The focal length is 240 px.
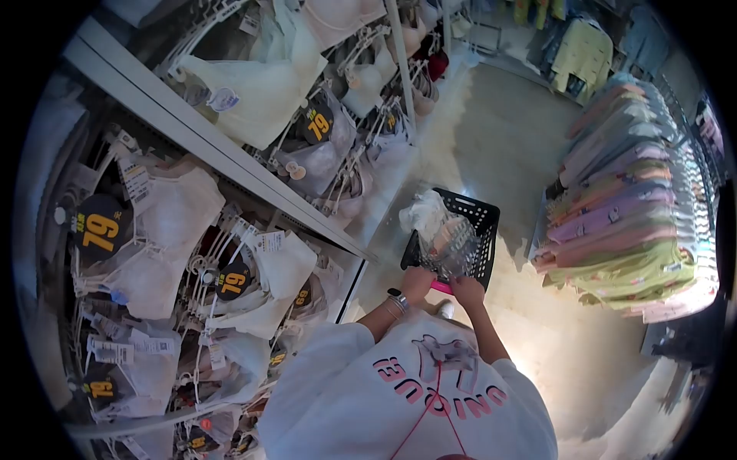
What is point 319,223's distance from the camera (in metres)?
0.665

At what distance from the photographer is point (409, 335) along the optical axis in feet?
1.320

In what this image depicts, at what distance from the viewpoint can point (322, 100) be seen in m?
0.546

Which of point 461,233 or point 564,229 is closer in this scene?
point 564,229

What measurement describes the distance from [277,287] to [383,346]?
303mm

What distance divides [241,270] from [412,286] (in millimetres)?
406

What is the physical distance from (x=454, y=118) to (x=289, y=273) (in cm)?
172.6

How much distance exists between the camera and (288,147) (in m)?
0.564

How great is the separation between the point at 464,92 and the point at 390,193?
134.8 cm

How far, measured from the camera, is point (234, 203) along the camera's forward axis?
1.876ft

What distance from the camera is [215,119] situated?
283 mm

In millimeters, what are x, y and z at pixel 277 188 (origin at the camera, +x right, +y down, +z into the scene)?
(-205, -106, 471)

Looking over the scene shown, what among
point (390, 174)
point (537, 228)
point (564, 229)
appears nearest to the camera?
point (564, 229)

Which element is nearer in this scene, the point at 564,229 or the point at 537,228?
the point at 564,229

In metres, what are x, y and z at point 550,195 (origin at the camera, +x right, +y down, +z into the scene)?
(1.109, -0.268, 1.155)

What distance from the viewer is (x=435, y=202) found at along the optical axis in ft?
3.510

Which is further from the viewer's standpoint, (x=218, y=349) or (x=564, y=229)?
(x=564, y=229)

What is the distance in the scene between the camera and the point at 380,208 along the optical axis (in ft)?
3.885

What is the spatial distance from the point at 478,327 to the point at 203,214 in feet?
2.071

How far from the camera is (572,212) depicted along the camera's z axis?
68.8 centimetres

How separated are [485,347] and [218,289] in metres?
0.604

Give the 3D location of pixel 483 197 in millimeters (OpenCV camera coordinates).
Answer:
(752, -277, 1473)

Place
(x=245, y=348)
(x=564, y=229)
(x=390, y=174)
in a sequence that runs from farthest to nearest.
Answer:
(x=390, y=174), (x=564, y=229), (x=245, y=348)
